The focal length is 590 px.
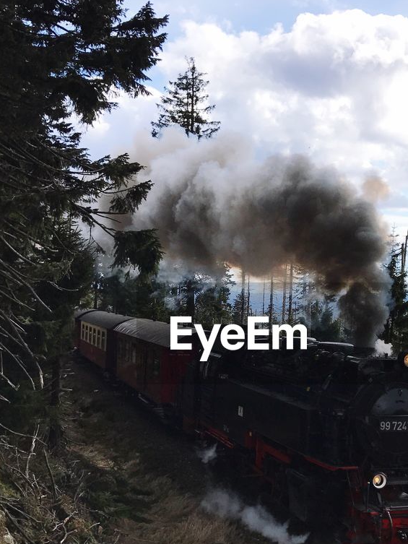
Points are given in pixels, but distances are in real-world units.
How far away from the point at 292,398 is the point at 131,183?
455 cm

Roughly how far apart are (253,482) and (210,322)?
61.5ft

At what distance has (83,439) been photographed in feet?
58.0

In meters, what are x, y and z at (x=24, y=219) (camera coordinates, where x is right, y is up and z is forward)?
(-2.51, 0.70, 8.60)

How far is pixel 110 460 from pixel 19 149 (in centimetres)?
943

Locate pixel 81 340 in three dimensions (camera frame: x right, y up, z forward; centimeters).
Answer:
(-609, -347, 2978)

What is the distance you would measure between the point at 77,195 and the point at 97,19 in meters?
2.38

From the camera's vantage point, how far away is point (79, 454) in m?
15.1

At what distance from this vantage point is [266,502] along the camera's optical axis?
1122cm

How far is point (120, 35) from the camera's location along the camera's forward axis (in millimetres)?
8516

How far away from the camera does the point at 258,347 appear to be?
12.5 m

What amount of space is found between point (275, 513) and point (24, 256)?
6.50 meters

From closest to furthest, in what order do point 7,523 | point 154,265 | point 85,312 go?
1. point 7,523
2. point 154,265
3. point 85,312

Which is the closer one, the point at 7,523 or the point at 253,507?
the point at 7,523

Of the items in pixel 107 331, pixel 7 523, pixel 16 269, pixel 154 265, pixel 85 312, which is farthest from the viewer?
pixel 85 312

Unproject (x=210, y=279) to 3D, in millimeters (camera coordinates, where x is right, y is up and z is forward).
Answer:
(323, -380, 27816)

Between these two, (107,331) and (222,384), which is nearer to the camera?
(222,384)

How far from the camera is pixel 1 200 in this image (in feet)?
25.7

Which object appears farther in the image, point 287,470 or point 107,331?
point 107,331

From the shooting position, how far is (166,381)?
54.2 ft

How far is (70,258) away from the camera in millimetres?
10801

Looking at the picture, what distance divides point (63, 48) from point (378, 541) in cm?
774

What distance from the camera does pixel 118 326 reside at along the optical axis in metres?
22.7
